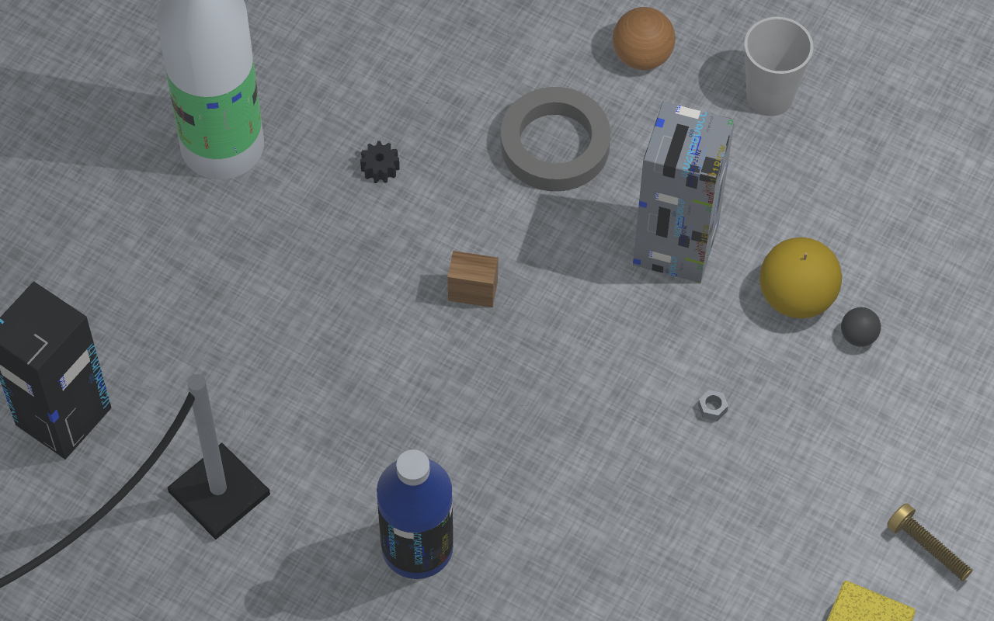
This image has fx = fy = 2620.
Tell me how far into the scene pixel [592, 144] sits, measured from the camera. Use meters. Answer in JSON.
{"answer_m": 2.73}
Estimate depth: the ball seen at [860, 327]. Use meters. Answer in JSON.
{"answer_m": 2.61}
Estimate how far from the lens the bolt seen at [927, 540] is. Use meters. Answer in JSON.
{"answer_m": 2.52}
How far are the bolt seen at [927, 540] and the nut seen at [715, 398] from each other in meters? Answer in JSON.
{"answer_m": 0.25}
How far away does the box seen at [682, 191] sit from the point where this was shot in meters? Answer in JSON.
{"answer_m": 2.54}
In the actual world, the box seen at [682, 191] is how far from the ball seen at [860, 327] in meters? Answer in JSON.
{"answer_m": 0.24}
